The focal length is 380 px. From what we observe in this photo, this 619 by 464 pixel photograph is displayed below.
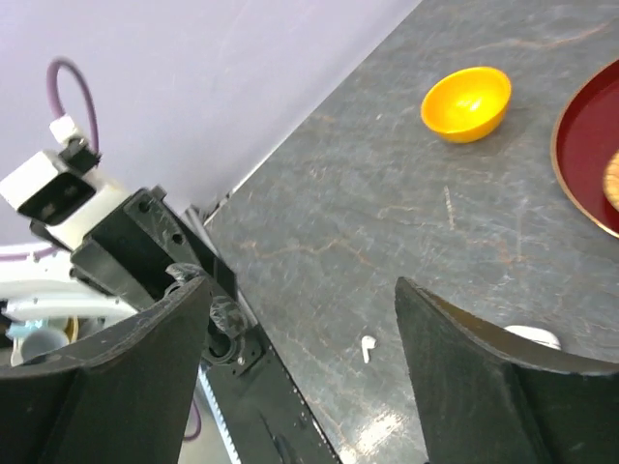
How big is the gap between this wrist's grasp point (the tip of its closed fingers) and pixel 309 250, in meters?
0.447

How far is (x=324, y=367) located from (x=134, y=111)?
1.767 feet

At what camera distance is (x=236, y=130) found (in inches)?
30.77

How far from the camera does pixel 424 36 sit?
0.691 m

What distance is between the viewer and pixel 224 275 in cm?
30.6

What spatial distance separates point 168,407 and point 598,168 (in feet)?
1.649

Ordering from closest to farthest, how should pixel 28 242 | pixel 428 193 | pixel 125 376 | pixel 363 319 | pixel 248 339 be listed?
pixel 125 376 < pixel 363 319 < pixel 428 193 < pixel 248 339 < pixel 28 242

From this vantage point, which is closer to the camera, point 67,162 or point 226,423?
point 67,162

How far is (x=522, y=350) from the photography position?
0.078 m

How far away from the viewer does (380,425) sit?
1.389 ft

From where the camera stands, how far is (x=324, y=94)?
2.573 ft

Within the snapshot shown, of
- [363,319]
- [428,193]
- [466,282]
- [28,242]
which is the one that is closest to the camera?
[466,282]

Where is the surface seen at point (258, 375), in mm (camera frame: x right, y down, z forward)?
(-69, 202, 533)

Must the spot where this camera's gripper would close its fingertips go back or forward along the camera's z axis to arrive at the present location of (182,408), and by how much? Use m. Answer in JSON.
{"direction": "back", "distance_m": 0.035}

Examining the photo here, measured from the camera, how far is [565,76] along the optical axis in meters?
0.506

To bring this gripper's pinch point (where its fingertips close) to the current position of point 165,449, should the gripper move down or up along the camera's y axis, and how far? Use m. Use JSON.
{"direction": "down", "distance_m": 0.038}

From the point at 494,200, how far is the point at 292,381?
1.160ft

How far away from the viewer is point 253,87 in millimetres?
749

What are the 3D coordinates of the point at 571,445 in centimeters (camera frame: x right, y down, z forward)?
(3.9, 3.2, 5.6)

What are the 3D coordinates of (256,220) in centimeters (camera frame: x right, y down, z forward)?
(-9.3, -2.2, 69.3)

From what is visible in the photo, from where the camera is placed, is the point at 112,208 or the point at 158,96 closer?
the point at 112,208

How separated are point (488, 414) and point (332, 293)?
1.533 feet

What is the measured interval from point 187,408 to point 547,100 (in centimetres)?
57.6

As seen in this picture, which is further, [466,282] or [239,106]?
[239,106]

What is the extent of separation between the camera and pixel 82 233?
274mm

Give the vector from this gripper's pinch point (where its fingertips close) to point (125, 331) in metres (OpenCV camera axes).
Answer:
(-0.043, 0.003, -0.058)

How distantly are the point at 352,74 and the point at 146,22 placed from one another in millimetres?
378
